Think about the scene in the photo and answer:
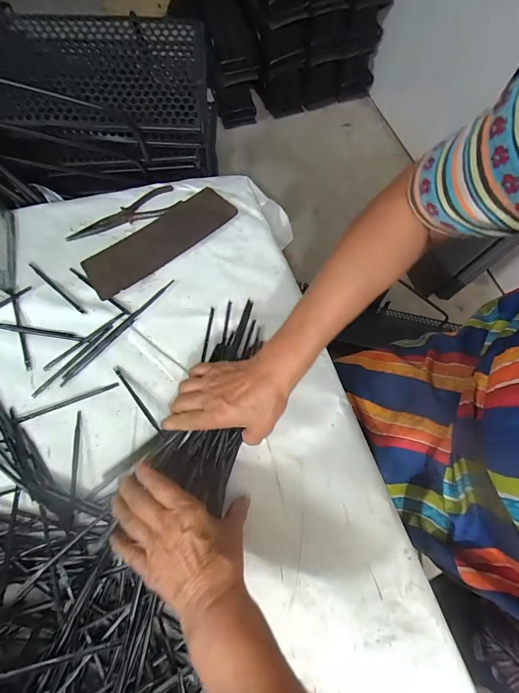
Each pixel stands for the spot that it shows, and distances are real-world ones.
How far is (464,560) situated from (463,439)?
0.140m

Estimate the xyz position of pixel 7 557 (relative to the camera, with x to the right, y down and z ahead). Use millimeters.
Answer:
(-273, 228, 362)

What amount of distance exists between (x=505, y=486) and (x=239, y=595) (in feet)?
0.735

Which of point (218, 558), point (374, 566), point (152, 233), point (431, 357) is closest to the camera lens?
point (218, 558)

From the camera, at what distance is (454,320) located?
3.488 ft

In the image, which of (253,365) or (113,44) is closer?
(253,365)

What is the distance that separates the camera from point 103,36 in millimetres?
465

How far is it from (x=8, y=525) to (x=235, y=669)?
310 mm

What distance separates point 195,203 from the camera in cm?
57.7

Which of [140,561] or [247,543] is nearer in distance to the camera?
[140,561]

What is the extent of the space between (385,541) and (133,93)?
65.6 cm

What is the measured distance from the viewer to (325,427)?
428 mm

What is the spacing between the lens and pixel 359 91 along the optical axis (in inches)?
62.31

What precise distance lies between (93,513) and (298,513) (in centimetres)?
23.7

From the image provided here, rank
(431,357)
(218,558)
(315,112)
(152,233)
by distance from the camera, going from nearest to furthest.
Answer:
(218,558) → (431,357) → (152,233) → (315,112)

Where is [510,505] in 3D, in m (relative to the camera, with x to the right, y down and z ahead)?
(0.184, 0.117, 0.245)

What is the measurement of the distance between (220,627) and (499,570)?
32.8 cm

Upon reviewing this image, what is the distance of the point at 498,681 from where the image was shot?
33.8cm

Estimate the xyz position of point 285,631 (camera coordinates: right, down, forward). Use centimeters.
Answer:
(2.7, 29.6, 34.8)

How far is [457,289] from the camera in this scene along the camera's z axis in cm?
108.2

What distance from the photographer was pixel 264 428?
1.164 ft

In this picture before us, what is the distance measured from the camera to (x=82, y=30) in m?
0.462
